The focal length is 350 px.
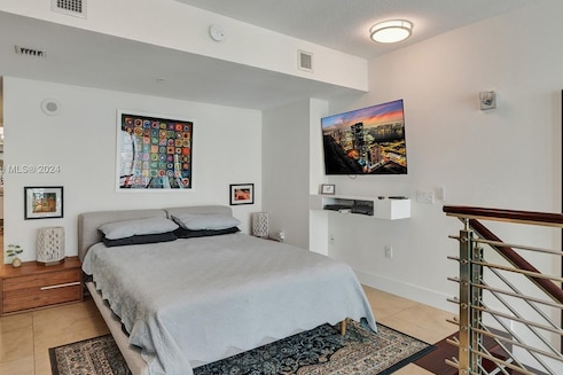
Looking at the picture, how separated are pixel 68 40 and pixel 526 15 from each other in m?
3.64

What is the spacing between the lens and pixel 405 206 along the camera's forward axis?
3.66 meters

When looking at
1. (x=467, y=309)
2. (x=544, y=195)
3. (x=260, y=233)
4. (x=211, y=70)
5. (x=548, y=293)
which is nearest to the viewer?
(x=548, y=293)

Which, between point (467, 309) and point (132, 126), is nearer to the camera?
point (467, 309)

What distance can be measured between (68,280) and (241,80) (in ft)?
8.96

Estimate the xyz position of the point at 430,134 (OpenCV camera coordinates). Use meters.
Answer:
(1.51, -0.54, 3.53)

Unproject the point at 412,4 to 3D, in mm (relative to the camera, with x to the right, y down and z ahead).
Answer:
(1059, -1490, 2757)

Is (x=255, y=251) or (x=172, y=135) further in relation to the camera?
(x=172, y=135)

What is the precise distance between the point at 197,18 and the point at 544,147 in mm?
2971

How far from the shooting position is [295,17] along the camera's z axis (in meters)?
2.97

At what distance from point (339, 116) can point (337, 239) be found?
5.25 feet

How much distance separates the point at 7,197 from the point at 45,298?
1.14 m

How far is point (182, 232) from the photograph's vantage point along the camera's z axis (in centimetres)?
416

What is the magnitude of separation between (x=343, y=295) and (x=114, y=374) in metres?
1.72

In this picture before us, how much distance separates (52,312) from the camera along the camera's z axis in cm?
343

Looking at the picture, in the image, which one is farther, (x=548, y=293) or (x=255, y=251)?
(x=255, y=251)

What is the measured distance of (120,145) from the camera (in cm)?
427

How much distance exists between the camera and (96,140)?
13.6 feet

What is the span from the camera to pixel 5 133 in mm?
3578

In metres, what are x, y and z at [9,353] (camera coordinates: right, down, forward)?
(-2.04, 1.24, 2.67)

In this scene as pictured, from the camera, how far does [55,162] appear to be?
12.8 ft

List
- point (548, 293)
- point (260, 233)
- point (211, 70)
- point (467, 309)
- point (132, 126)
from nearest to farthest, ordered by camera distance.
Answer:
point (548, 293) < point (467, 309) < point (211, 70) < point (132, 126) < point (260, 233)

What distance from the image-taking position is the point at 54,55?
2.93m
